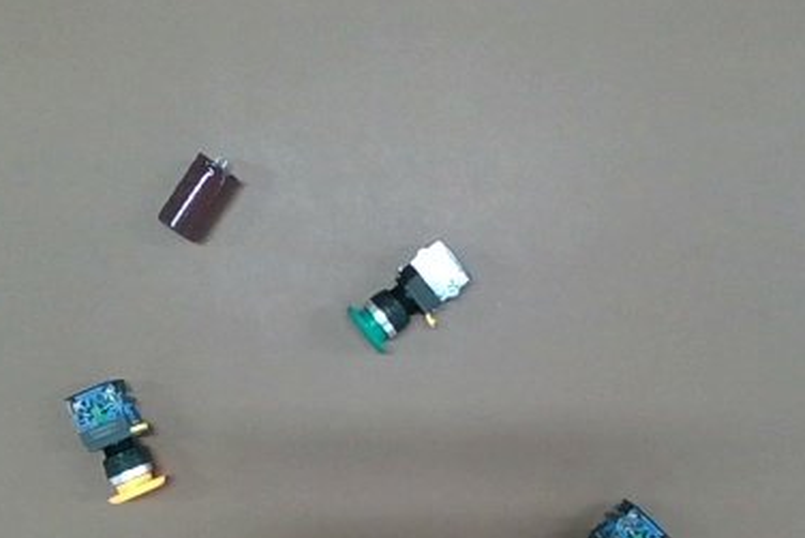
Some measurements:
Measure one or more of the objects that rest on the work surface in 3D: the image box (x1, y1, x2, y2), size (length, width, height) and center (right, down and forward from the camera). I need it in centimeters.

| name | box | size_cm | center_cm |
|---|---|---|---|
| dark brown cylinder | [158, 152, 240, 242] | [5.3, 3.1, 2.6] | [-13.0, -4.5, 54.9] |

